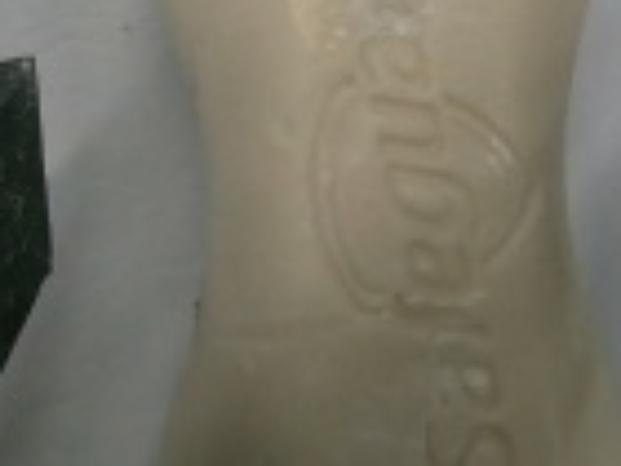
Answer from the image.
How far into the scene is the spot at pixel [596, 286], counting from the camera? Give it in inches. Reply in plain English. From the viewpoint of this photo, the spot at pixel [596, 286] is 5.1 in away.
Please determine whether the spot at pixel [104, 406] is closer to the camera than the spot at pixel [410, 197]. No
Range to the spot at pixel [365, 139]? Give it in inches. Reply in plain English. From the viewpoint of this photo, the spot at pixel [365, 139] is 3.7 in away.
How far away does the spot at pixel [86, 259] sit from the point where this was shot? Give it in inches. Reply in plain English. The camera is separated from the spot at pixel [86, 259] by 4.9 in.
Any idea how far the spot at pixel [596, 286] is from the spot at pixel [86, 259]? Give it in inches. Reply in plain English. As the crow flies, the spot at pixel [596, 286] to the spot at pixel [86, 259] is 2.6 in.
